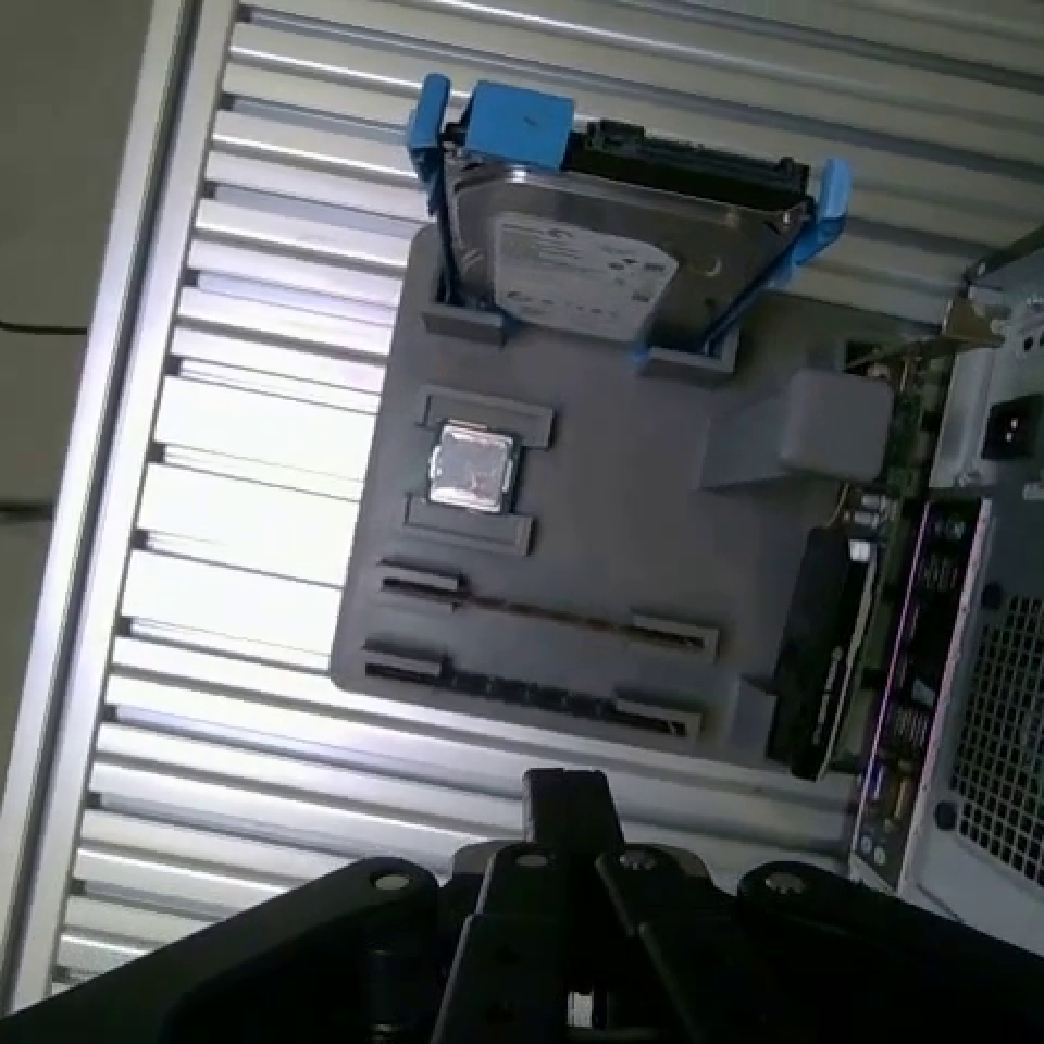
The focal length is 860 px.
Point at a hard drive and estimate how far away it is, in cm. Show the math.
Pixel: (603, 229)
Opposite edges: (425, 183), (798, 269)
Apparent size = √((798 - 425)² + (269 - 183)²) = 383 px
Actual size ≈ 11.2 cm
Distance = focal length · actual size / apparent size = 860 · 11.2 / 383 = 25.1 cm
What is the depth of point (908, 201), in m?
0.381
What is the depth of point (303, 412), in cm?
37.9
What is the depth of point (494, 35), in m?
0.378
